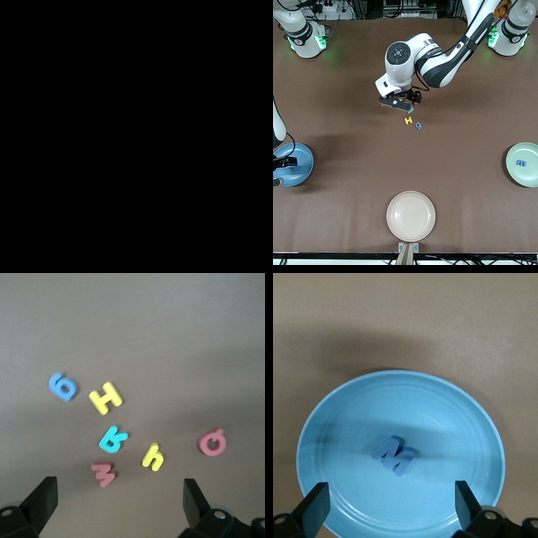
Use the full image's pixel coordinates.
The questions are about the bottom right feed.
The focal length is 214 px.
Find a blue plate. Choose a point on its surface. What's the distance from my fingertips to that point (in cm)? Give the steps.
Where the fingertips would meet: pixel (392, 483), depth ≈ 16.4 cm
Blue plate: pixel (339, 416), depth ≈ 20.6 cm
Forward = object depth − fingertip depth = 20.6 − 16.4 = 4.2 cm
Right of the fingertips ≈ -5.5 cm
Down from the fingertips ≈ -5.0 cm
Total distance = √(forward² + right² + down²) = √(4.2² + (-5.5)² + (-5.0)²) = 8.5 cm
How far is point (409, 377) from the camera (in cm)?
18.4
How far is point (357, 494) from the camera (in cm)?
23.0
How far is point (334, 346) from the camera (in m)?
0.200
